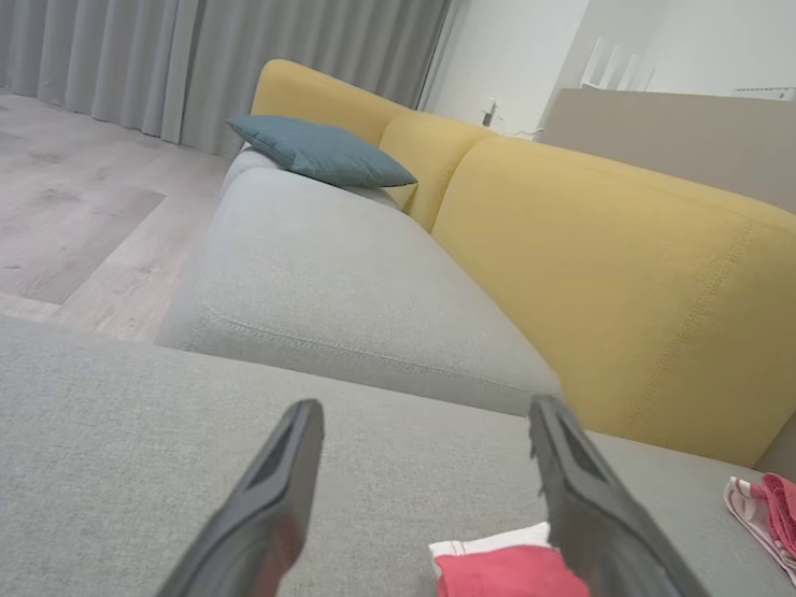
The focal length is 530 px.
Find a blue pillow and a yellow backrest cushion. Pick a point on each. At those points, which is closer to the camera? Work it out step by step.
Blue pillow: pixel (315, 150), depth ≈ 159.9 cm
Yellow backrest cushion: pixel (673, 289), depth ≈ 70.5 cm
Compare the depths: 70.5 < 159.9
Closer to the camera: yellow backrest cushion
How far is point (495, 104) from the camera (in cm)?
226.3
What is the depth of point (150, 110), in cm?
317.8
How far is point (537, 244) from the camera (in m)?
1.05
